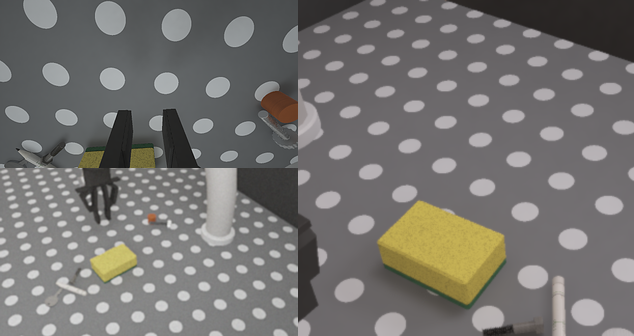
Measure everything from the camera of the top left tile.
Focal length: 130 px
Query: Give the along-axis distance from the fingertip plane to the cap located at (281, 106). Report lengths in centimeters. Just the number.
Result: 3.2
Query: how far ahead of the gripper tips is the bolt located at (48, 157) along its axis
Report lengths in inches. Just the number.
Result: 1.7
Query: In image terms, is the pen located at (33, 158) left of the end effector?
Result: yep
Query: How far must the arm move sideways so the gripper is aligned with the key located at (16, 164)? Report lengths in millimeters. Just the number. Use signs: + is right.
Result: -192
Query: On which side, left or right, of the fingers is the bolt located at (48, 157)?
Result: left
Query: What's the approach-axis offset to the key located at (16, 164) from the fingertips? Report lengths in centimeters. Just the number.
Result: 5.0
